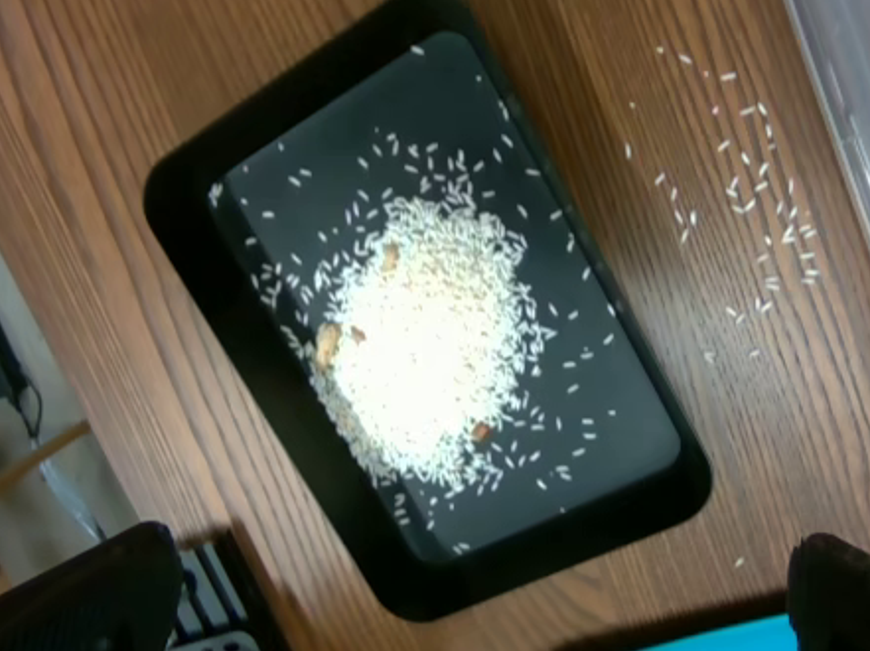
- the black tray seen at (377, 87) side-to-side offset from the gripper axis: 0.055 m to the left
- fingertip advance needed to reach the black tray: 0.269 m
- gripper line to the black tray, vertical (wrist cam): 0.042 m up
